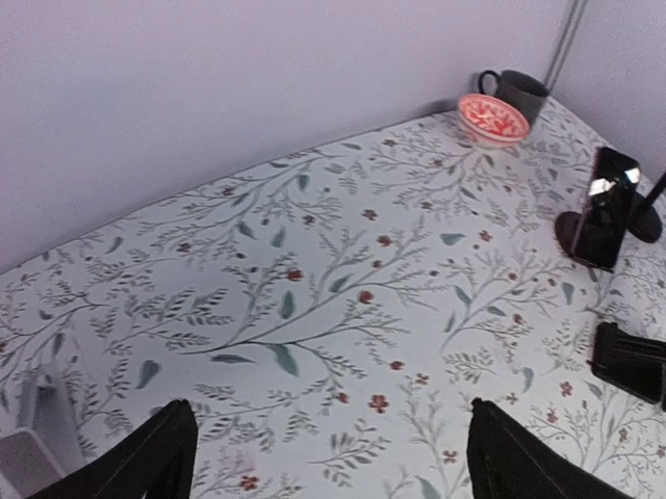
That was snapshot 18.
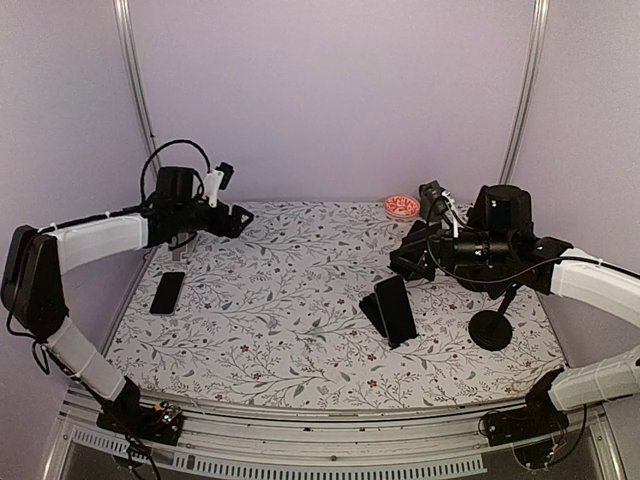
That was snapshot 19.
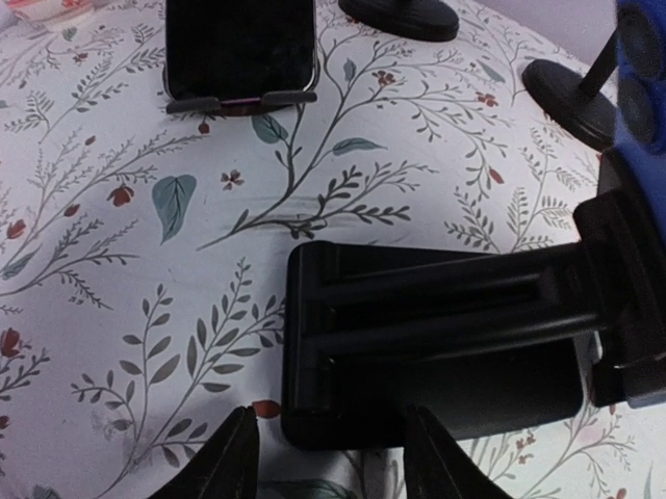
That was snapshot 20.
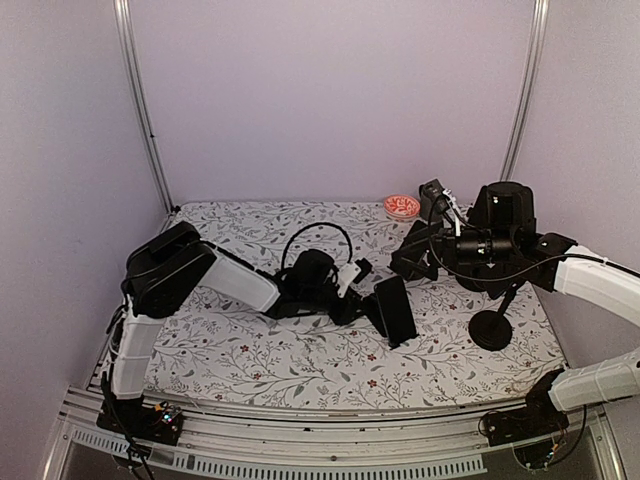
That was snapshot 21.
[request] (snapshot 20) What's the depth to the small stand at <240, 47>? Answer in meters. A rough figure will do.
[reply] approximately 0.14 m
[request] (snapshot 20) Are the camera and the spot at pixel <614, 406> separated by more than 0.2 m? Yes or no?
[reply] no
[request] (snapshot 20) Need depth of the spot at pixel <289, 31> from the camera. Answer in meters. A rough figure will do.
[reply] approximately 0.14 m
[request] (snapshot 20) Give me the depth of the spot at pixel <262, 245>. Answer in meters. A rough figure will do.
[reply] approximately 0.13 m
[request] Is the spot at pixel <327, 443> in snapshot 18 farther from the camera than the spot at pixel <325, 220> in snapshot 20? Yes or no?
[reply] yes
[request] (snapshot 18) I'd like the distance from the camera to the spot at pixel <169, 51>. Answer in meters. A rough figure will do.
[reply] approximately 0.29 m
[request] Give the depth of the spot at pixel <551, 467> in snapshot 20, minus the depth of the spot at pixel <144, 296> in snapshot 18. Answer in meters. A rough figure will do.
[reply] -0.23 m
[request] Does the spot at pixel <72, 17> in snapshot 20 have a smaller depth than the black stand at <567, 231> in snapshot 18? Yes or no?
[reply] yes
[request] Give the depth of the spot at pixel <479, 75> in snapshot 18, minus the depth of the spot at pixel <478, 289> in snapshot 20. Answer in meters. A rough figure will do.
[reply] 0.48 m
